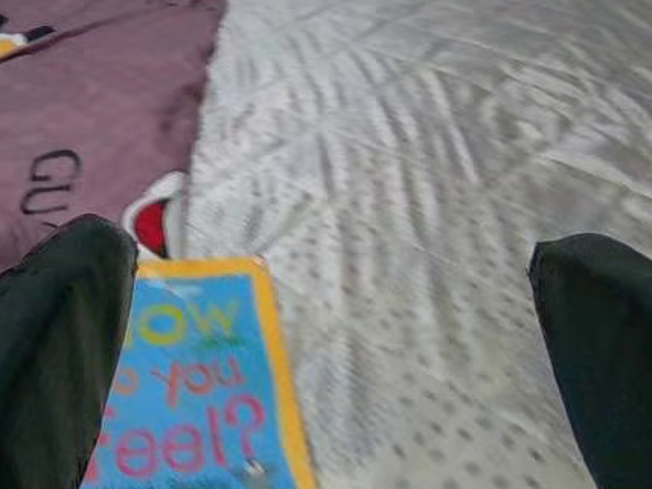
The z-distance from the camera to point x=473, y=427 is 39 cm.
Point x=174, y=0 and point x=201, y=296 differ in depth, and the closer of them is point x=201, y=296.
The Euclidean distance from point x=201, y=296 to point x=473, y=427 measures 20 cm.
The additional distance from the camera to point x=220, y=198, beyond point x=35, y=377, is 48 cm.
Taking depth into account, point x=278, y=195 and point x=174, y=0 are 43 cm apart.
